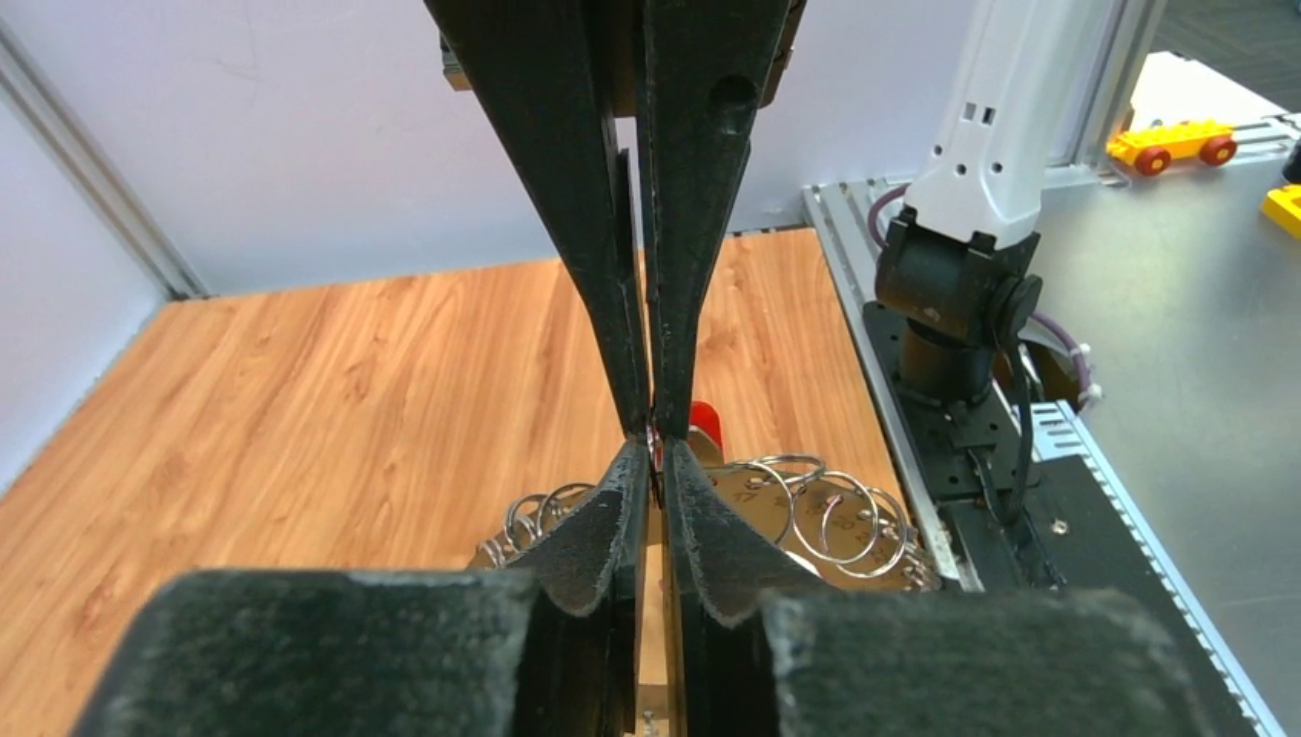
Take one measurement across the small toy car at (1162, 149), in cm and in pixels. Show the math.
Physical size ≈ 11.2 cm
Endpoints: (1114, 157), (1232, 139)
Size in the image = √((1232 − 1114)² + (157 − 139)²) = 119 px
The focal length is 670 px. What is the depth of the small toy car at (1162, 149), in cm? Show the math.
Depth = focal length × physical size ÷ size in the image = 670 × 11.2 ÷ 119 = 63.1 cm
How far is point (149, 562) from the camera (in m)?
0.473
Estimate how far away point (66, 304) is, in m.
0.639
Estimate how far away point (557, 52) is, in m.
0.094
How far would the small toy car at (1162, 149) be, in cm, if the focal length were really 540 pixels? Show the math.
Depth = focal length × physical size ÷ size in the image = 540 × 11.2 ÷ 119 = 50.8 cm
